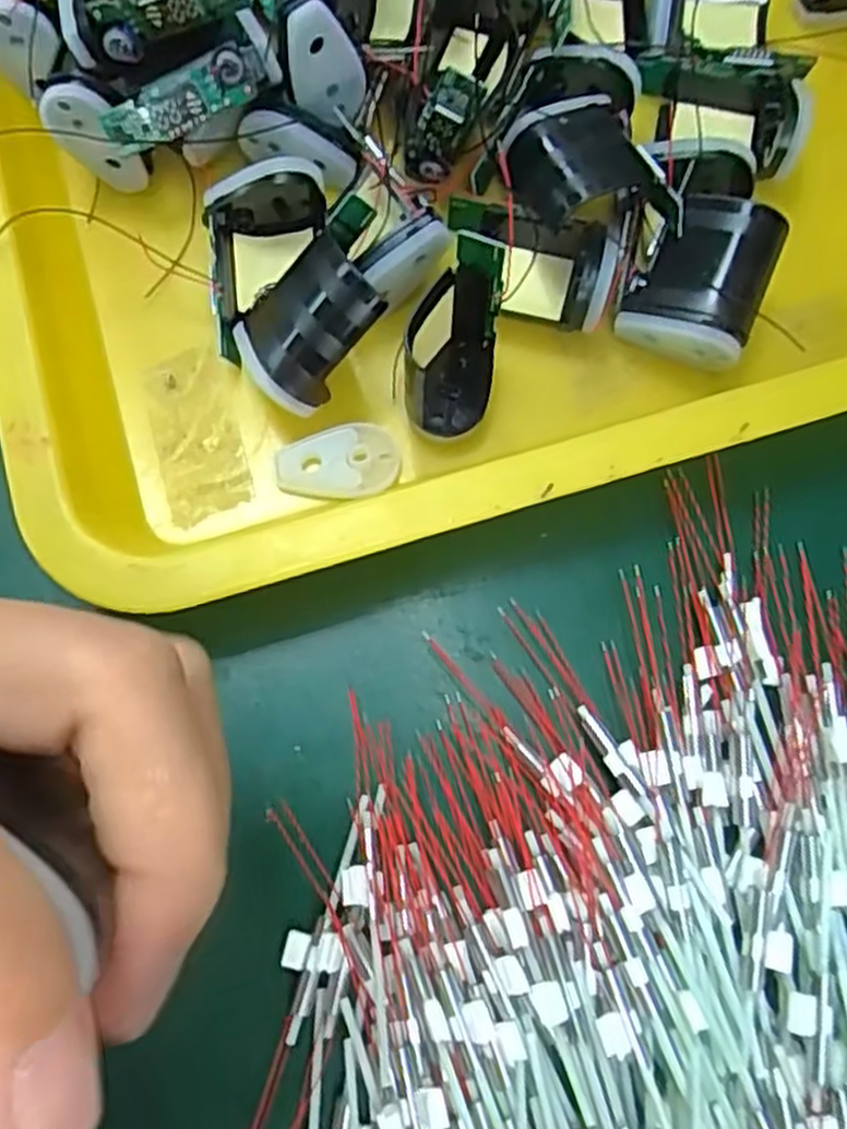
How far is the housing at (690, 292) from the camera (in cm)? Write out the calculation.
Endpoints: (731, 197), (670, 358)
True size ~ 4.9 cm
Apparent size = sqrt((731 - 670)**2 + (358 - 197)**2) = 172 px
Focal length ~ 840 px
Distance from the camera = focal length * true size / apparent size = 840 * 4.9 / 172 = 23.9 cm
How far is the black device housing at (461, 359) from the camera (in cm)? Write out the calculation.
Endpoints: (449, 269), (449, 440)
True size ~ 4.7 cm
Apparent size = 440 - 269 = 171 px
Distance from the camera = focal length * true size / apparent size = 840 * 4.7 / 171 = 23.1 cm
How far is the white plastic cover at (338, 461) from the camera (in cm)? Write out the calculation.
Endpoints: (276, 477), (400, 452)
True size ~ 3.6 cm
Apparent size = sqrt((400 - 276)**2 + (477 - 452)**2) = 126 px
Distance from the camera = focal length * true size / apparent size = 840 * 3.6 / 126 = 24.0 cm
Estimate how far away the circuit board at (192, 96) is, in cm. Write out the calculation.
Endpoints: (114, 143), (259, 60)
True size ~ 4.7 cm
Apparent size = sqrt((259 - 114)**2 + (143 - 60)**2) = 167 px
Distance from the camera = focal length * true size / apparent size = 840 * 4.7 / 167 = 23.6 cm
